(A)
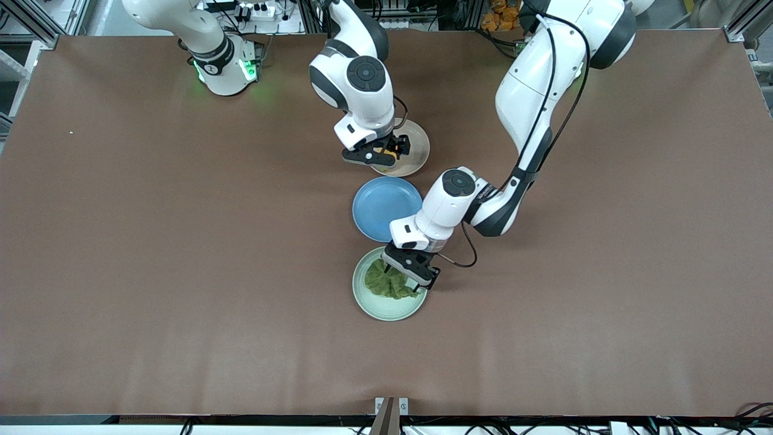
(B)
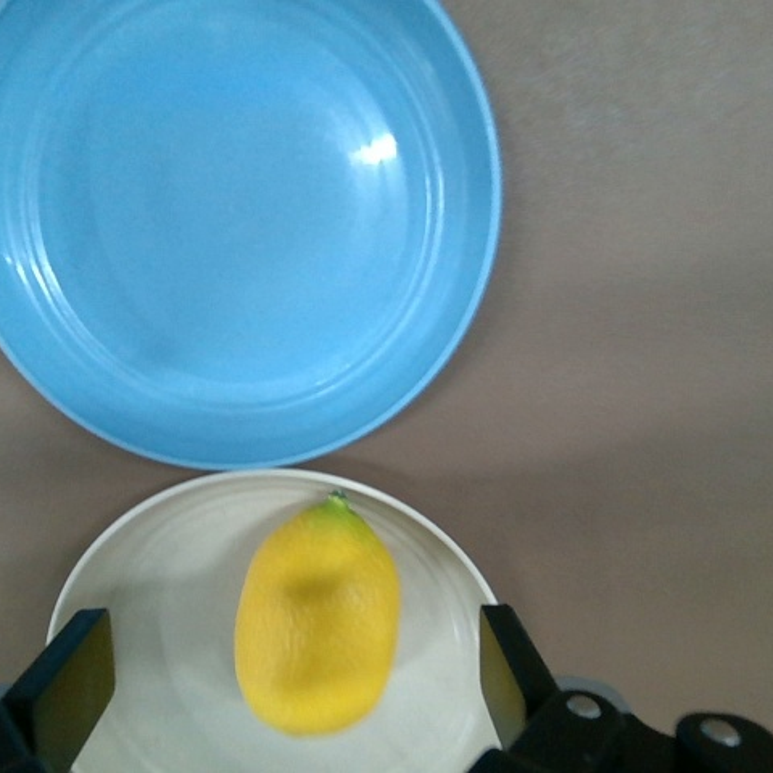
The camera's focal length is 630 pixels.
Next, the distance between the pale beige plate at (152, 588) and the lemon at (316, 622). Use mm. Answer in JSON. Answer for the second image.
{"result_mm": 94}
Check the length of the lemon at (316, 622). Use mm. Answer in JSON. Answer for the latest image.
{"result_mm": 85}
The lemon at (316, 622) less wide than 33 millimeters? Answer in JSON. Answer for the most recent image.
{"result": false}
